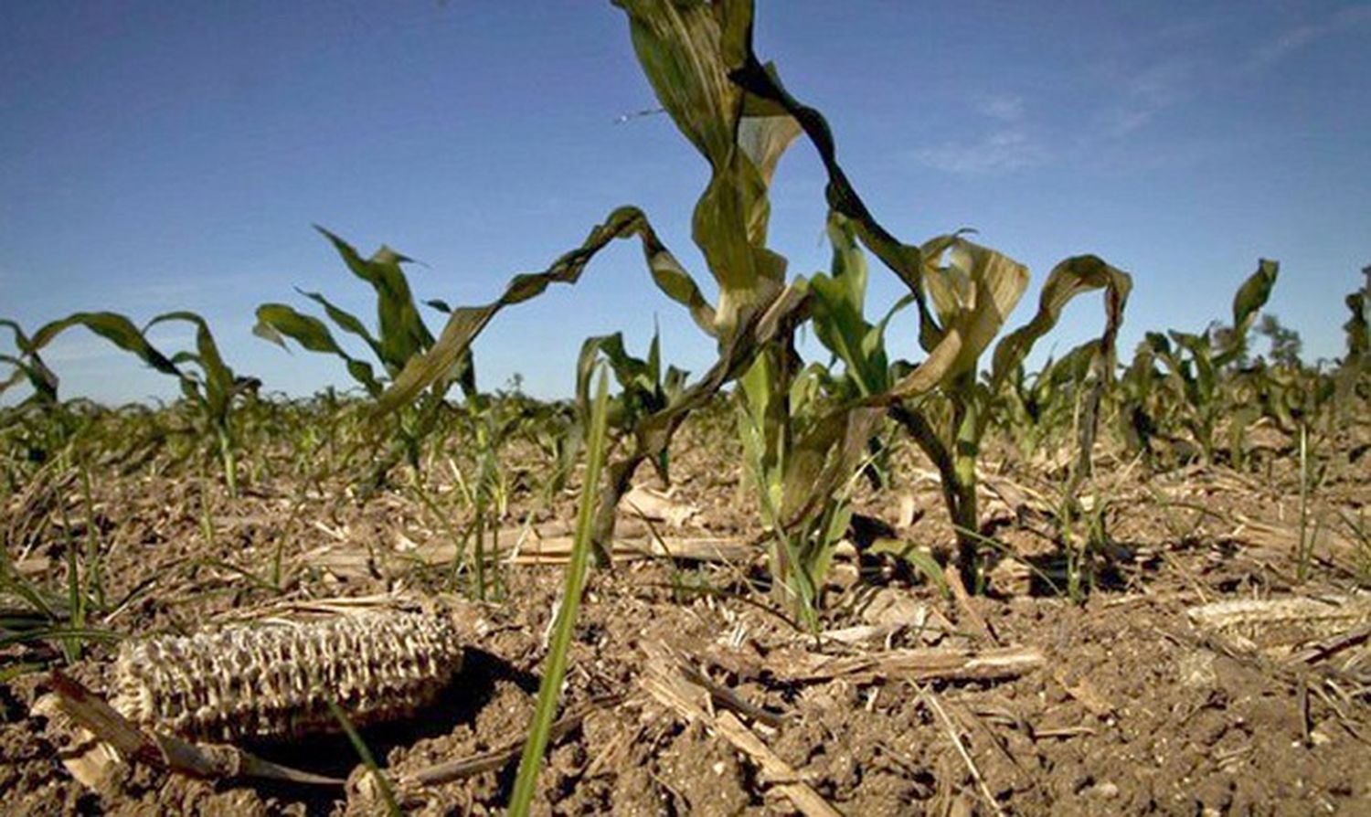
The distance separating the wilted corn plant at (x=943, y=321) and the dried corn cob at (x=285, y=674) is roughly 382 millimetres.
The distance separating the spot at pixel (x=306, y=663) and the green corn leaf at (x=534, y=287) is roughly 231 millimetres.
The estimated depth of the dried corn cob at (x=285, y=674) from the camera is 477 millimetres.
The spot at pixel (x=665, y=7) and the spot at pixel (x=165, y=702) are 392 millimetres apart.
